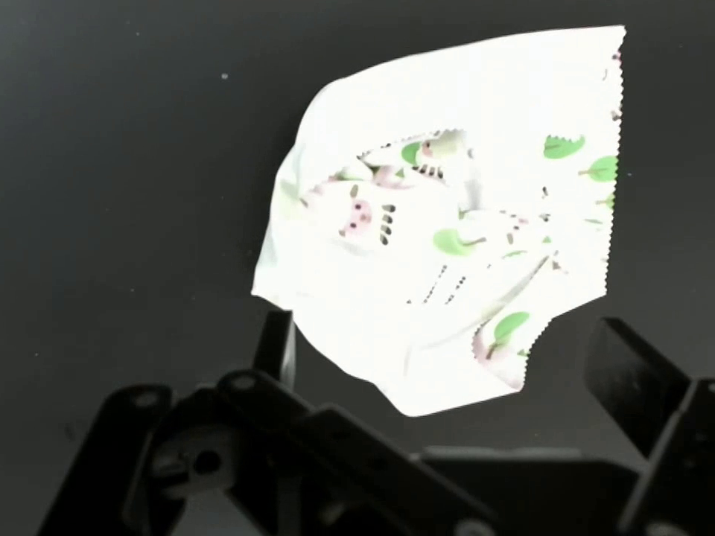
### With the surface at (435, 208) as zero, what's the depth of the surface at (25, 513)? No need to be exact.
How much farther the surface at (25, 513) is than the surface at (435, 208) from the camera: 7 centimeters.

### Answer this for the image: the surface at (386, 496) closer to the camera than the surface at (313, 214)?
Yep

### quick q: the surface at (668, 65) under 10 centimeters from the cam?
Nope

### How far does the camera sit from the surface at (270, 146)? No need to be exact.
From where the picture was taken, the surface at (270, 146) is about 24 centimeters away.

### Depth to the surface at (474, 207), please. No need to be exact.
Looking through the camera, the surface at (474, 207) is about 26 centimeters away.

